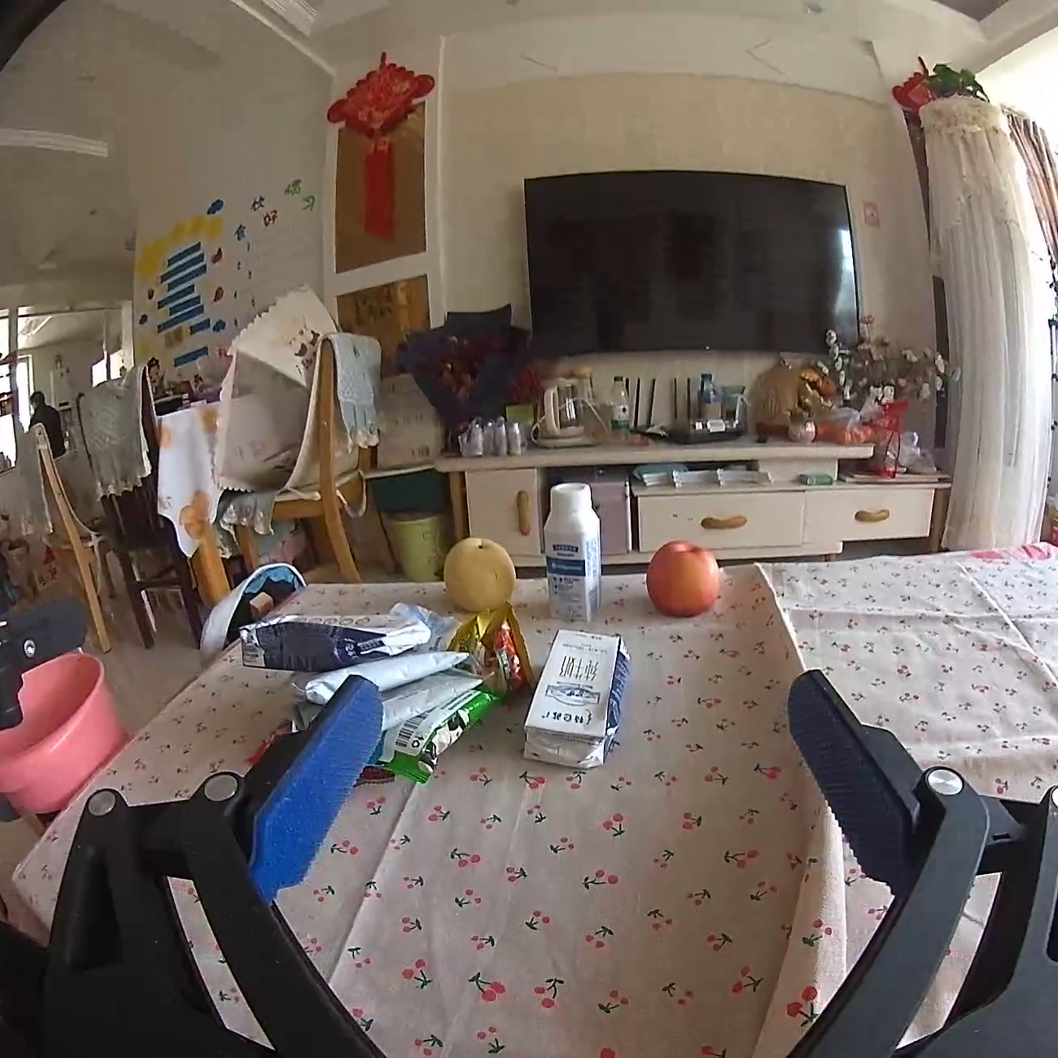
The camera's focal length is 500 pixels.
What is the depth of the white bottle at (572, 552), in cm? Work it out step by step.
True size ≈ 5.5 cm
Endpoints: (544, 552), (600, 552)
Size in the image = 600 - 544 = 56 px
Depth = focal length × true size / size in the image = 500 × 5.5 / 56 = 49.1 cm
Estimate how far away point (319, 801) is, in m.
0.07
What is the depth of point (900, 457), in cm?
147.4
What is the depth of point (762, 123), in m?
1.37
